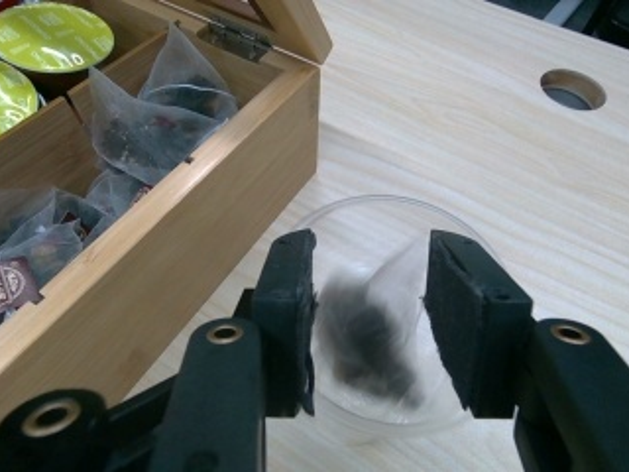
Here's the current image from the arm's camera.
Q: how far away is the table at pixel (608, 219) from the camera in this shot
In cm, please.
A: 25.1
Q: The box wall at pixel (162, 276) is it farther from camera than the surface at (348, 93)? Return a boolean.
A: false
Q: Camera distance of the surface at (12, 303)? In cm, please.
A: 14.8
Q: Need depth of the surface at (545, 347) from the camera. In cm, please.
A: 6.3
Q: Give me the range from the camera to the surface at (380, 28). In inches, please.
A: 14.1
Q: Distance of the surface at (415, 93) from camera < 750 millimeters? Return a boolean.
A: true
